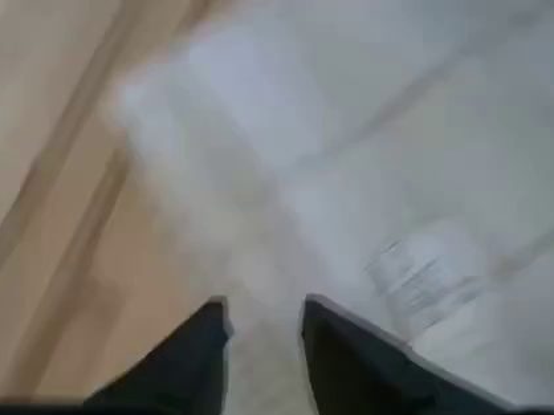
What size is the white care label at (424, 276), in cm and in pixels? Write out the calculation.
True span ~ 4.8 cm
Endpoints: (385, 301), (476, 244)
Span in pixels = sqrt((476 - 385)**2 + (301 - 244)**2) = 107 px
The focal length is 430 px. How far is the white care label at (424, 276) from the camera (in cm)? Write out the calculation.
Distance from the camera = focal length * true span / span in pixels = 430 * 4.8 / 107 = 19.3 cm
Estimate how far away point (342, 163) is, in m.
0.219
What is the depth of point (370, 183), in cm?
21.0
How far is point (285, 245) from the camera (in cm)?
21.1
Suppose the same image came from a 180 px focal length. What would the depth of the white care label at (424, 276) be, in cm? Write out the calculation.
Distance from the camera = focal length * true span / span in pixels = 180 * 4.8 / 107 = 8.1 cm
